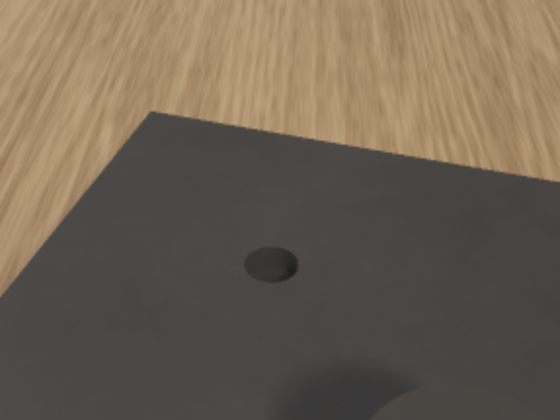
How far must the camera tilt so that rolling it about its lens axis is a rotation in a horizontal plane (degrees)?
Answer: 52°
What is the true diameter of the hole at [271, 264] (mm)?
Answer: 20 mm
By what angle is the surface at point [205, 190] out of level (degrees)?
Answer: 0°
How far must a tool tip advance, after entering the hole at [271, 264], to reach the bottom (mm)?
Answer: 10 mm
